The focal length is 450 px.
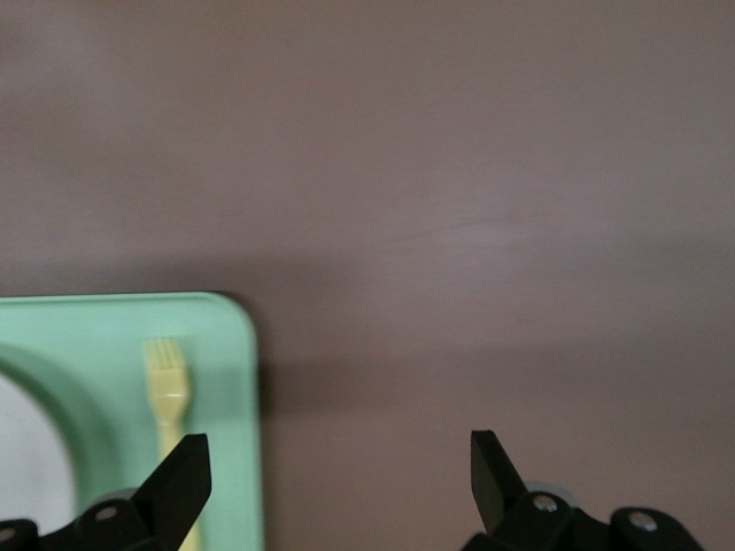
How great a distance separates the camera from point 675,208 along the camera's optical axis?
1.044 ft

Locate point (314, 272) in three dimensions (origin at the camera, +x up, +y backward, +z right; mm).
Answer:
(3, -307, -39)

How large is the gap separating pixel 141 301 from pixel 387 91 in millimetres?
220

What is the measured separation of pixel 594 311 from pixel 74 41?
1.321 feet

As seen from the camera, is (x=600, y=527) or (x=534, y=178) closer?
(x=600, y=527)

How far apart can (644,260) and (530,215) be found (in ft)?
0.299

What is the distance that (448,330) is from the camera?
1.028 feet

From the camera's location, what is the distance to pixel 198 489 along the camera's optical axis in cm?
13.8

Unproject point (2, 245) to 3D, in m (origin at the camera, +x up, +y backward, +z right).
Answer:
(0.022, -0.295, -0.247)

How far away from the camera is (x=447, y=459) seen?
1.040ft

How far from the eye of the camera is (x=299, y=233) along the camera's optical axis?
305 millimetres

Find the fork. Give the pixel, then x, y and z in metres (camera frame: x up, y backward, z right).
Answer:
[167,388], at (-0.075, -0.298, -0.137)

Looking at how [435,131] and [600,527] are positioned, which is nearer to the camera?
[600,527]

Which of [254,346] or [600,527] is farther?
[254,346]

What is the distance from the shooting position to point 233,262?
11.96 inches

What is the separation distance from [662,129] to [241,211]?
0.995 feet

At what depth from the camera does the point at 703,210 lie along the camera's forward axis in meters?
0.319

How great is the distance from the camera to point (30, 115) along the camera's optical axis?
0.963 feet
